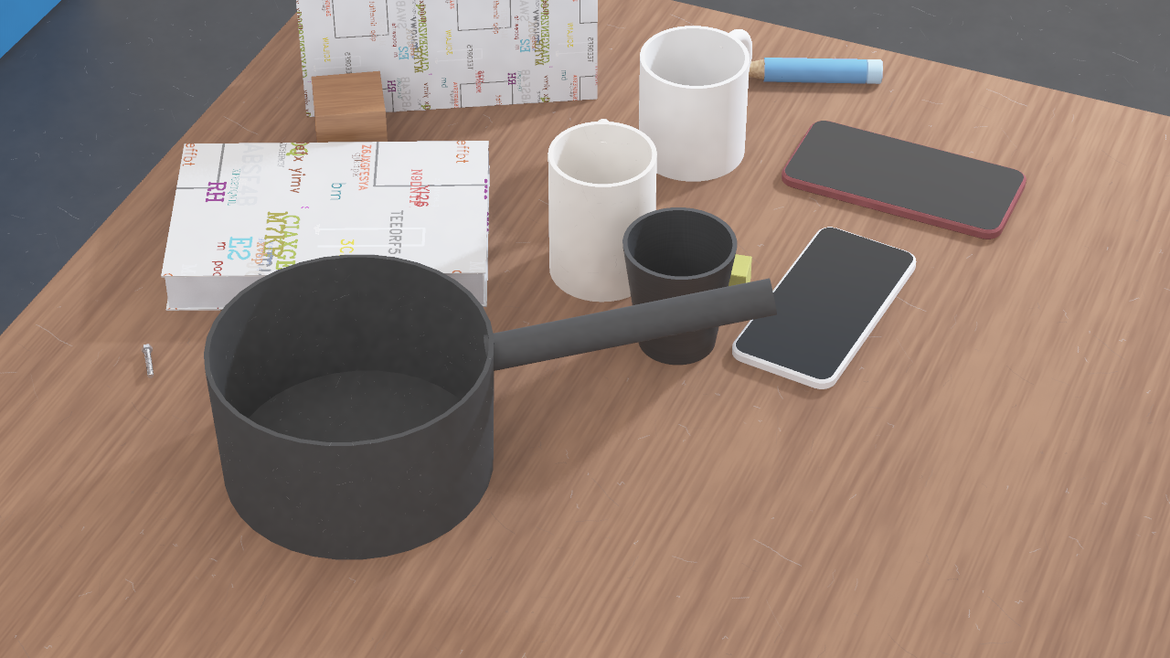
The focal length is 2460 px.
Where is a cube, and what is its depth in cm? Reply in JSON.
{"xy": [349, 108], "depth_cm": 170.3}
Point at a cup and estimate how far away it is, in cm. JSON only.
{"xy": [678, 255], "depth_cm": 158.5}
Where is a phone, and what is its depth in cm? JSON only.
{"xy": [825, 308], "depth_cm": 160.5}
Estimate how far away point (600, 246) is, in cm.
159.1
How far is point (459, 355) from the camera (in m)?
1.52
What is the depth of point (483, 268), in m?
1.60
